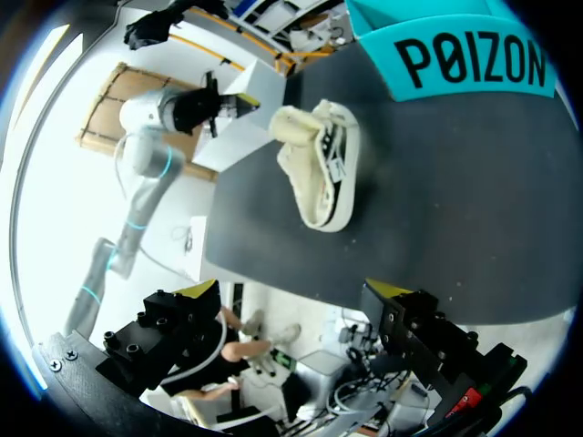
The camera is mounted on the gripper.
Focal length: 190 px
Input: Suppose a sound pulse were emitted from the camera. Which would it hit later, the shoe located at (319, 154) or the sneaker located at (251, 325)?
Output: The sneaker
Input: Does `assert z(the sneaker) >= z(the shoe)` pass, with z the distance along the camera's optical axis?
Output: Yes
Input: Working up from the photo's lower edge, would the shoe be met later than the sneaker?
Output: Yes
